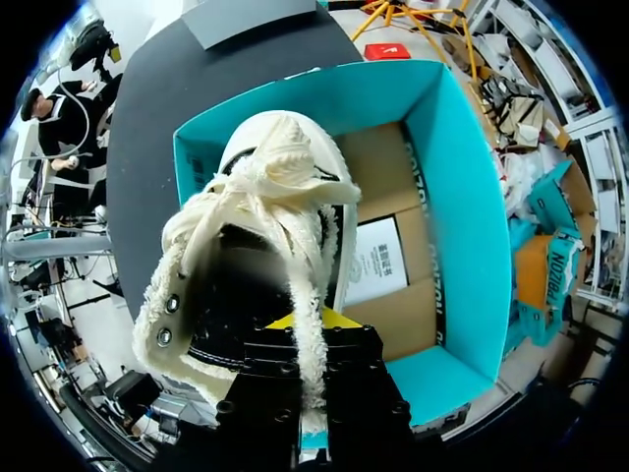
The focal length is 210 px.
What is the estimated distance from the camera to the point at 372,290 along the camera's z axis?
29.7 centimetres

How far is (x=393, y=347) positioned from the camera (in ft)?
0.968

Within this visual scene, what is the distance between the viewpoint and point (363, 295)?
0.980 feet

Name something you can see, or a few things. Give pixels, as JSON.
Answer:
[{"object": "shoe", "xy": [256, 256]}]

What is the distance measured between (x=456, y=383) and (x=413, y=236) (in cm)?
23.7

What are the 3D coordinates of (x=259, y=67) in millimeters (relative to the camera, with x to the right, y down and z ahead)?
(-107, -321, 295)

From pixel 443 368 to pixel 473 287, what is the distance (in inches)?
5.70

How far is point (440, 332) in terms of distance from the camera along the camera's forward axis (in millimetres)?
274

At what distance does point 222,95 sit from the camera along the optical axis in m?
0.301

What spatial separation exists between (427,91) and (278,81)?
177 mm

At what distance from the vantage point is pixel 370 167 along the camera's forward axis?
0.944 feet

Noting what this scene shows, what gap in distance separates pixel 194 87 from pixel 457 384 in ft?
2.318

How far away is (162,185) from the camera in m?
0.313

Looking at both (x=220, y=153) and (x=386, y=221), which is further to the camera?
(x=386, y=221)

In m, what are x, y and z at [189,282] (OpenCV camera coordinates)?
(-0.066, 0.026, 0.092)

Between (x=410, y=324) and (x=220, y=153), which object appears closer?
(x=220, y=153)

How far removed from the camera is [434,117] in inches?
7.51
